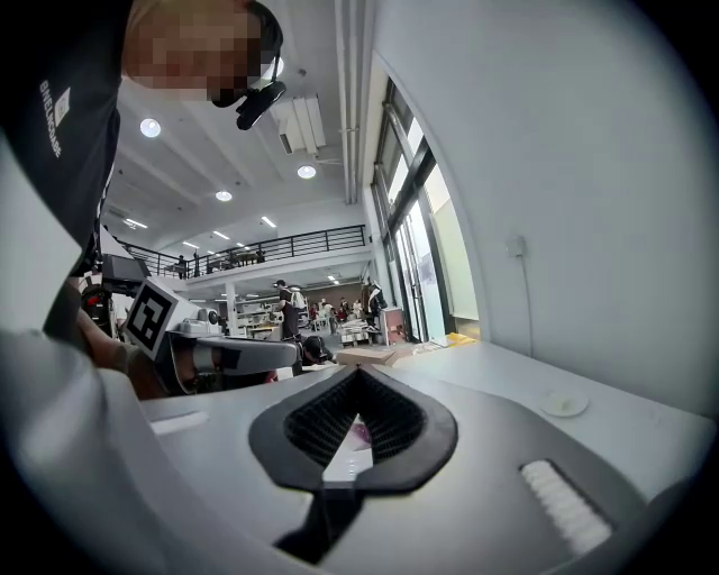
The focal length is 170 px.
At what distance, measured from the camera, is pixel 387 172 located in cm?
343.0

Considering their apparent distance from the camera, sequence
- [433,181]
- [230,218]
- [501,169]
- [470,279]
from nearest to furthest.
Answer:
[501,169], [470,279], [433,181], [230,218]

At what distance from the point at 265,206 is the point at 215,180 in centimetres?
175.7

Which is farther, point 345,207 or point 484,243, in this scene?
point 345,207

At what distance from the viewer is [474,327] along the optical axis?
1.488 meters

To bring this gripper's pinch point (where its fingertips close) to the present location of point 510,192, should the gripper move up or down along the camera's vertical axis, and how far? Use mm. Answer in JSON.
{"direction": "up", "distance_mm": 474}

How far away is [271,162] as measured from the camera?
3.771 meters

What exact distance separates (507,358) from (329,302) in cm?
482.1

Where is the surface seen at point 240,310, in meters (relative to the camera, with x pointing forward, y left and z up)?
(4.711, 3.815, -0.845)

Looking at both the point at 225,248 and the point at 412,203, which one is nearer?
the point at 412,203

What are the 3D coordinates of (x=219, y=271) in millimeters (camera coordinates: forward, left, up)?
(4779, 4792, 429)

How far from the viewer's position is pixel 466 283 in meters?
1.521

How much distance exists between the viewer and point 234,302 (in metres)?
4.620

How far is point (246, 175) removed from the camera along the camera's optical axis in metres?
3.817

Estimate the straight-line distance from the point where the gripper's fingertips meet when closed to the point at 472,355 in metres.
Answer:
0.957

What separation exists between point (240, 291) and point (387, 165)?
5.632 meters

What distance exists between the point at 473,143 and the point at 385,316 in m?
3.171

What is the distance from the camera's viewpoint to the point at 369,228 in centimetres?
458.7

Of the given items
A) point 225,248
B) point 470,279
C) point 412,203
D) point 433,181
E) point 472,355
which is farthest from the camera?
point 225,248

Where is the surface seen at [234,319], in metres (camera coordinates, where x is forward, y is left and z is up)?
(4.499, 3.932, -1.103)

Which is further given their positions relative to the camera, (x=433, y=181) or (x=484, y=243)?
(x=433, y=181)

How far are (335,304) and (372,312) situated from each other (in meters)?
1.563

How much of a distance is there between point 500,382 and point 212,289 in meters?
7.025

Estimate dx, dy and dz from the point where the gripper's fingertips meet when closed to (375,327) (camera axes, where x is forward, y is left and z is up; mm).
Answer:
(3782, -340, -962)

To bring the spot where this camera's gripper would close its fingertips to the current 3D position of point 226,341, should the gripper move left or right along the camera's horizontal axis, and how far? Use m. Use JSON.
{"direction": "left", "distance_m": 0.105}

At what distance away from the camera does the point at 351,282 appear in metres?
5.305

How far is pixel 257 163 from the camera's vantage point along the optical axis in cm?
363.8
